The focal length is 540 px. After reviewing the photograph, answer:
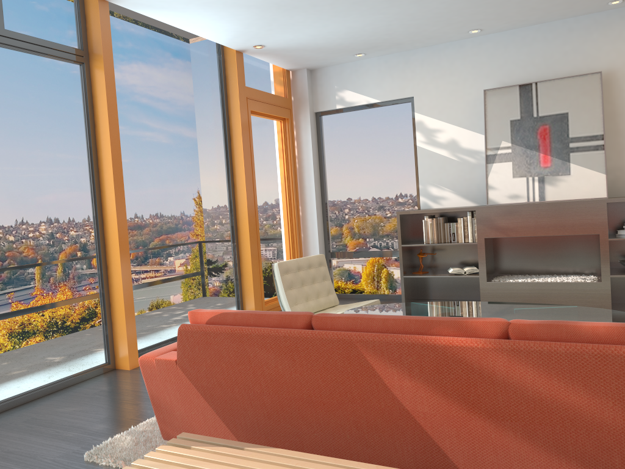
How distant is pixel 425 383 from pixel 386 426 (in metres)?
0.27

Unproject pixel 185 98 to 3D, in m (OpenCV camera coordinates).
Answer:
(-1.34, -1.38, 5.72)

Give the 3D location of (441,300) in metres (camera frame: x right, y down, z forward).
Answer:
(1.57, 0.86, 6.58)

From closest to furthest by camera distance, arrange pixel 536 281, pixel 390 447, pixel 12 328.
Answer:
pixel 390 447
pixel 12 328
pixel 536 281

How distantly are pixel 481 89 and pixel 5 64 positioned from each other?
4912mm

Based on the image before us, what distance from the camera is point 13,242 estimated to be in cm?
396

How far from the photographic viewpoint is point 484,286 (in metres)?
5.87

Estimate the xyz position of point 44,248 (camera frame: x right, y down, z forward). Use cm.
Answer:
(-207, 14, 418)

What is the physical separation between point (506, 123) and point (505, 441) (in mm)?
4895

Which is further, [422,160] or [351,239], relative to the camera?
[351,239]

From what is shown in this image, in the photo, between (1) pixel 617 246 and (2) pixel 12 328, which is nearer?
(2) pixel 12 328

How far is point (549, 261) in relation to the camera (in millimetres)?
5570

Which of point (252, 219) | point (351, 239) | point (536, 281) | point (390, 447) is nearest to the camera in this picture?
point (390, 447)

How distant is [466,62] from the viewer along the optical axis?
6.45 metres

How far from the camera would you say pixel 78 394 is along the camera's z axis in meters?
4.09

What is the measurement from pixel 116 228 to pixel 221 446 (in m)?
2.89

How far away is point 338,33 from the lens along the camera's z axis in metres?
5.91

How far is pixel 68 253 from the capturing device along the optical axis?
14.4 feet

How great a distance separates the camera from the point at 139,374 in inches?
177

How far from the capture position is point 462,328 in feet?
6.30

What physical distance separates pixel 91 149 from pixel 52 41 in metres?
0.89

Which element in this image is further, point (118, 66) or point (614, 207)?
point (614, 207)

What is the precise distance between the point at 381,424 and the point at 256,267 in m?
4.46
